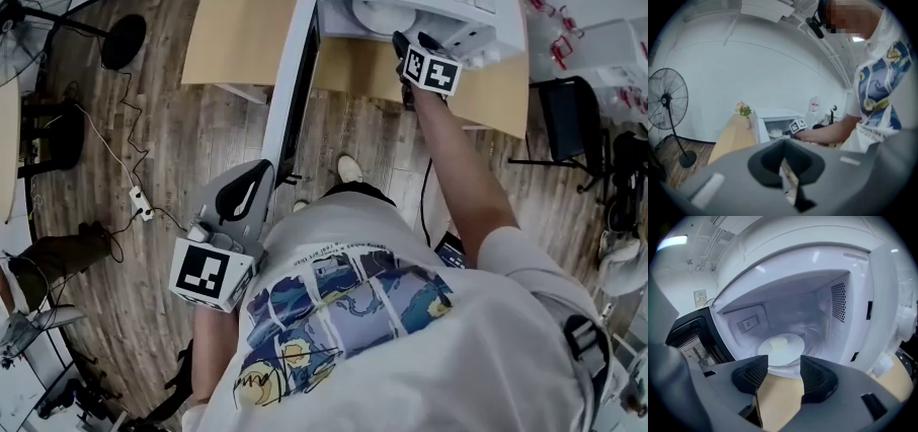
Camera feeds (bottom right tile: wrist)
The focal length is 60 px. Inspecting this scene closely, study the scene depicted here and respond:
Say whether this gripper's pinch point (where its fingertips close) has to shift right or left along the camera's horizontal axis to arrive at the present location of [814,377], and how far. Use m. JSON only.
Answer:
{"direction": "right", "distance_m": 0.042}

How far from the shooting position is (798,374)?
123 millimetres

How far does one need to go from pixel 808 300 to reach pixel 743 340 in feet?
1.114

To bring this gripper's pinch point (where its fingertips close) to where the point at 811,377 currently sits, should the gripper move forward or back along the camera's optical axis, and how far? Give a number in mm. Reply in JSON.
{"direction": "back", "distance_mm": 46}

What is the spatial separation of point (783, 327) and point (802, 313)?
0.424 ft

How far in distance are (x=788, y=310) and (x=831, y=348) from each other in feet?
0.885

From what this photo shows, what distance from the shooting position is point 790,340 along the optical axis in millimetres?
222

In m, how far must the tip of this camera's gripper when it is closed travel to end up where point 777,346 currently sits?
0.092

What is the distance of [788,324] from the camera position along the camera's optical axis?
14.60 inches

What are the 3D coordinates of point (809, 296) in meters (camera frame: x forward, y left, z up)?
(0.278, -0.123, 0.132)

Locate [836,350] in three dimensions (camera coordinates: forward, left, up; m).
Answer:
(0.096, -0.101, -0.050)

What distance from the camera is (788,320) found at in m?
0.364

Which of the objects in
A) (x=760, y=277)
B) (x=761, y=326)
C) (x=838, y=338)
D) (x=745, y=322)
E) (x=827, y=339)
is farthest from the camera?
(x=761, y=326)

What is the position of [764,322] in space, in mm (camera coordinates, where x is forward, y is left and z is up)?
(364, 113, 9)

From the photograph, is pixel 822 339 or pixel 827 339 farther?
pixel 822 339

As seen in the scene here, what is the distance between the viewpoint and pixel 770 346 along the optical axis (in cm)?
20.6

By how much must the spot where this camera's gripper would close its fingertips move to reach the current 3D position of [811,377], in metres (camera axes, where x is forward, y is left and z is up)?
(-0.045, -0.041, -0.013)

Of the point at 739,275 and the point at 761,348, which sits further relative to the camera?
the point at 761,348

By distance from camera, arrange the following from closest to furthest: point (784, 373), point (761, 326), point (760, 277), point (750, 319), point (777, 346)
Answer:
point (760, 277)
point (784, 373)
point (777, 346)
point (750, 319)
point (761, 326)

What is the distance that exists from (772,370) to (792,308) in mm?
288

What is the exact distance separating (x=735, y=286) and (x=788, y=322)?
312mm

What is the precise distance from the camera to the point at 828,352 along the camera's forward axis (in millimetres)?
135

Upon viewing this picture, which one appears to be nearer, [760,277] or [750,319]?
[760,277]

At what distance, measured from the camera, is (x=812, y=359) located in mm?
75

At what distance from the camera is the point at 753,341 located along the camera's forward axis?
0.266 meters

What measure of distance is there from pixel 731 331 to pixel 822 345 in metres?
0.294

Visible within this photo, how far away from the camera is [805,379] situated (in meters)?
0.073
